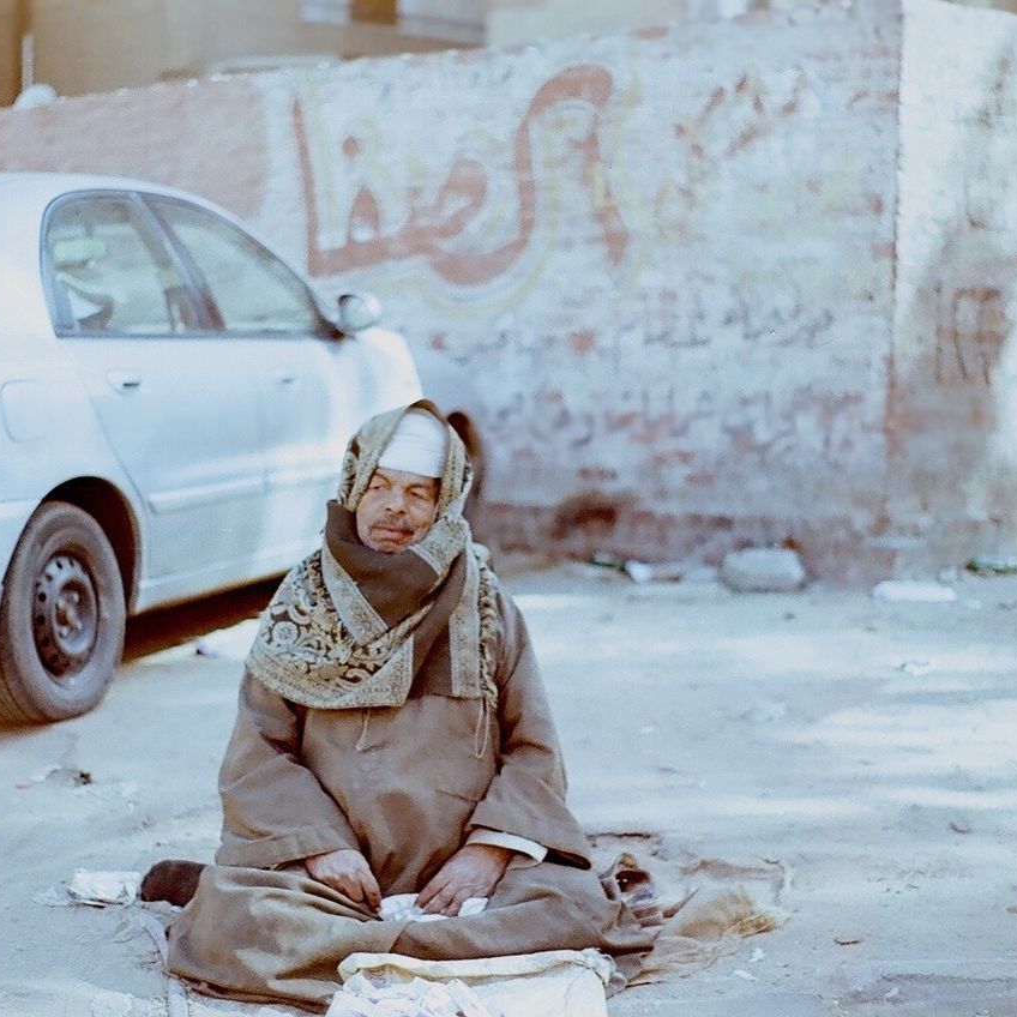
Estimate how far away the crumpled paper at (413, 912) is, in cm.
297.1
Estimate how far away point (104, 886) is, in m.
3.428
